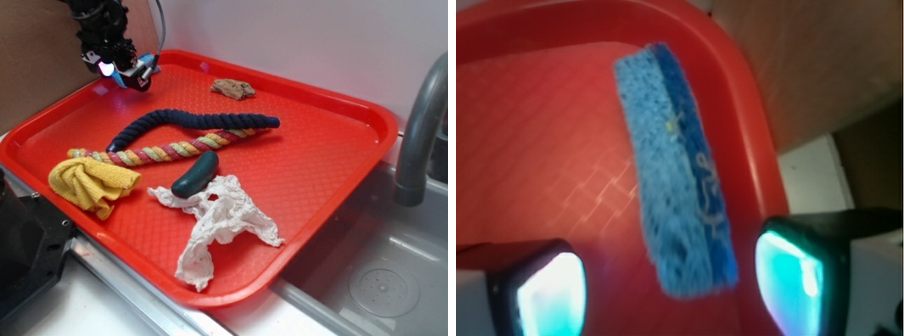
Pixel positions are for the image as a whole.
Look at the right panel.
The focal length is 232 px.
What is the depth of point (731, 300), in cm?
7.9
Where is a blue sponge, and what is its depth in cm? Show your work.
Location: (676, 175)
Edge pixels: (645, 49), (701, 295)
Size in the image = √((701 − 645)² + (295 − 49)²) = 252 px
Physical size ≈ 6.7 cm
Depth = focal length × physical size ÷ size in the image = 232 × 6.7 ÷ 252 = 6.2 cm
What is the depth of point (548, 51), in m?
0.094
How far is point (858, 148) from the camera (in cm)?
9.1
